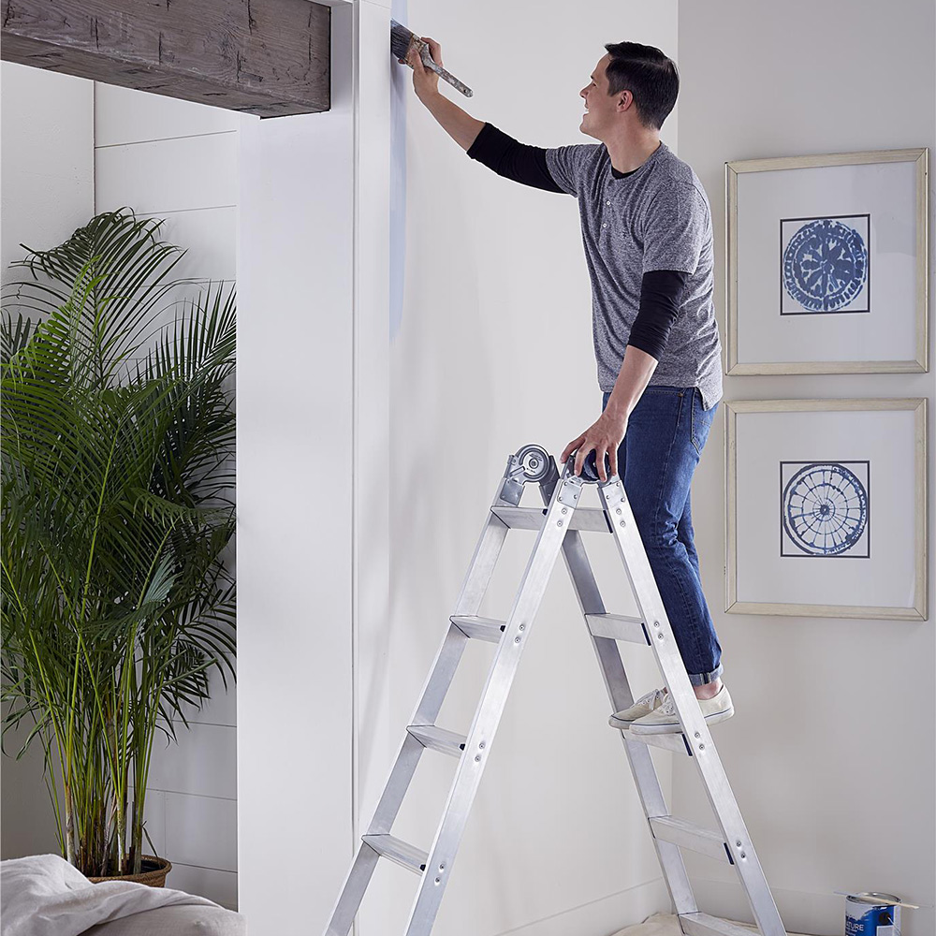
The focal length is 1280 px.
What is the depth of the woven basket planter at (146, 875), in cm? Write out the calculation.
Opposite edges: (87, 878), (165, 883)
Real span ≈ 19.3 cm
Span in pixels = sqrt((165 - 87)^2 + (883 - 878)^2) = 78 px
Distance = focal length * real span / span in pixels = 1280 * 19.3 / 78 = 316.7 cm
